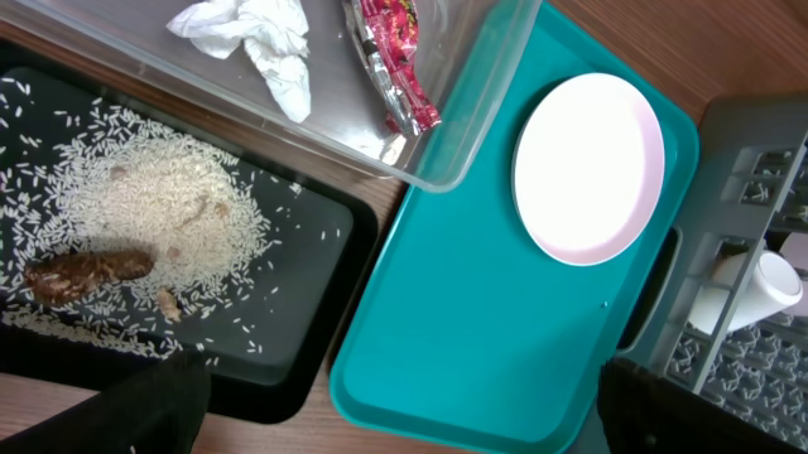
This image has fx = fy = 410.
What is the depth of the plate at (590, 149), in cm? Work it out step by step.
Real size ≈ 18.7 cm
Edge pixels: (588, 73), (588, 264)
Size in the image = 264 − 73 = 191 px
Distance from the camera = focal length × real size / size in the image = 410 × 18.7 / 191 = 40.1 cm
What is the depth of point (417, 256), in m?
0.37
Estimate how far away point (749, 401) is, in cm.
52.3
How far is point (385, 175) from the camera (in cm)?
34.7
